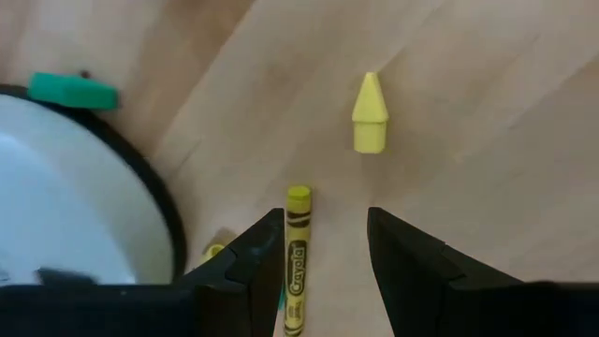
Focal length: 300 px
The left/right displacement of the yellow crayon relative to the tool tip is 1.2cm left.
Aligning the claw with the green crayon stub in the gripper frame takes 8.2cm left and 4.6cm up.
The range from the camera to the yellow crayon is 11.9cm.
